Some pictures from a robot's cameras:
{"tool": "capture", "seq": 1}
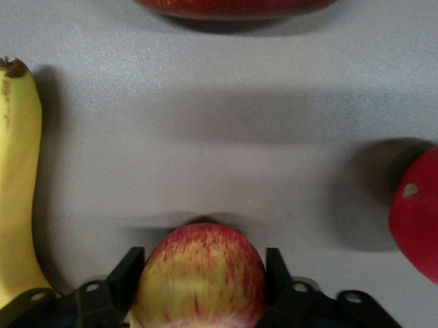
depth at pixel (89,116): 15.1 centimetres
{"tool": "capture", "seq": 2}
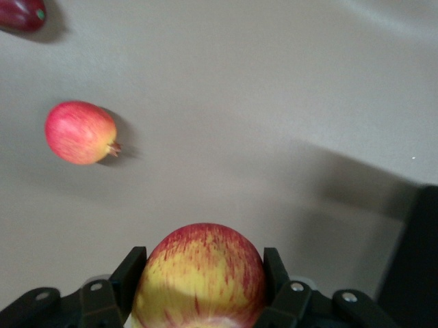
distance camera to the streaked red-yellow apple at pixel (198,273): 11.6 centimetres
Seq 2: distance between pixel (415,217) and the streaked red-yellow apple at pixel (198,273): 45.2 centimetres
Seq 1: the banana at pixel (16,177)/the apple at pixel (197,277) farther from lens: the banana
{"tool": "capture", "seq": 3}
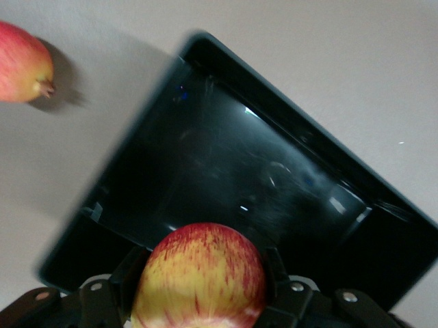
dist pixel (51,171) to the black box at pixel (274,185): 28.7 centimetres
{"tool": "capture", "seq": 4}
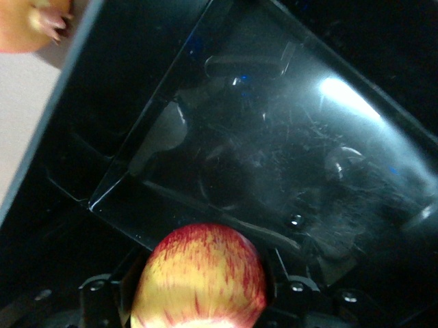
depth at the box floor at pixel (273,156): 20.2 centimetres
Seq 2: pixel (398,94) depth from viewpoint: 39.8 centimetres
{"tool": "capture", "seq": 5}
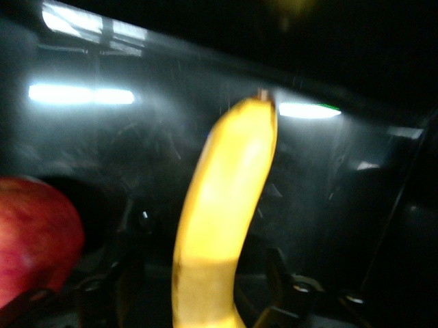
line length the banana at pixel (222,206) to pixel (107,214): 8.5 centimetres
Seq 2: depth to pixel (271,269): 12.9 centimetres
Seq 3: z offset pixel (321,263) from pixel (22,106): 6.9 centimetres
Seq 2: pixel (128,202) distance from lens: 38.8 centimetres
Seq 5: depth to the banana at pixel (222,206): 12.4 centimetres
